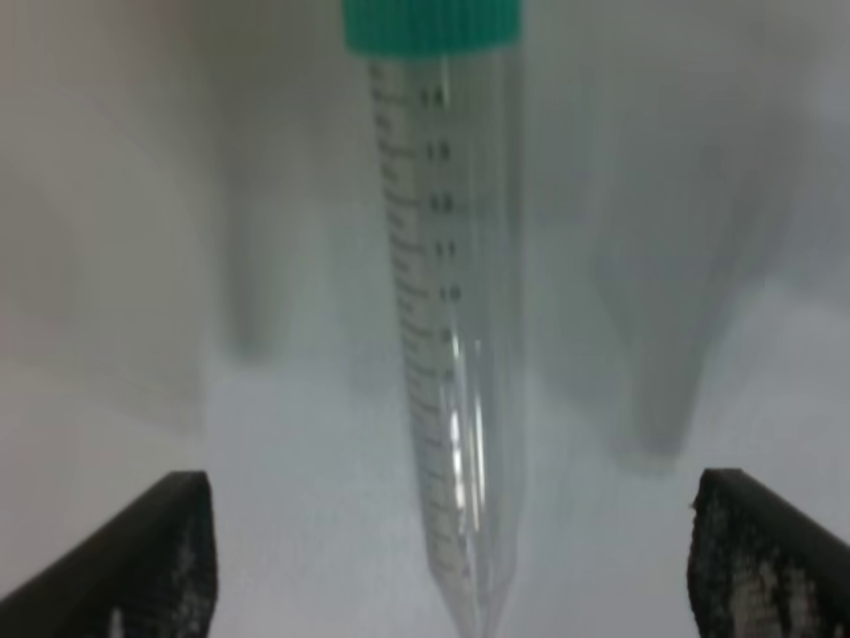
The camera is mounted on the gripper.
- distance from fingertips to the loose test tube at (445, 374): 0.02 m.
